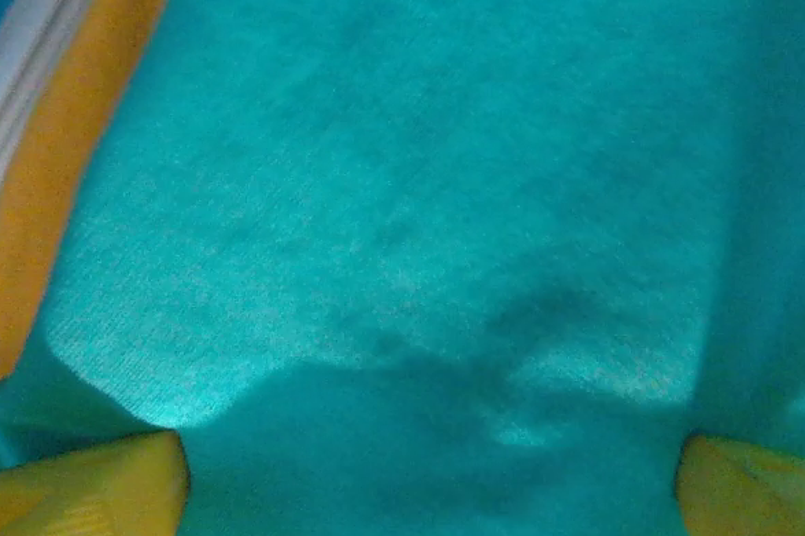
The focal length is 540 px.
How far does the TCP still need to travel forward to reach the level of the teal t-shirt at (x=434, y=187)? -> 0.4 inches
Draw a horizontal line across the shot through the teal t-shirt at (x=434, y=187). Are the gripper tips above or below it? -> below
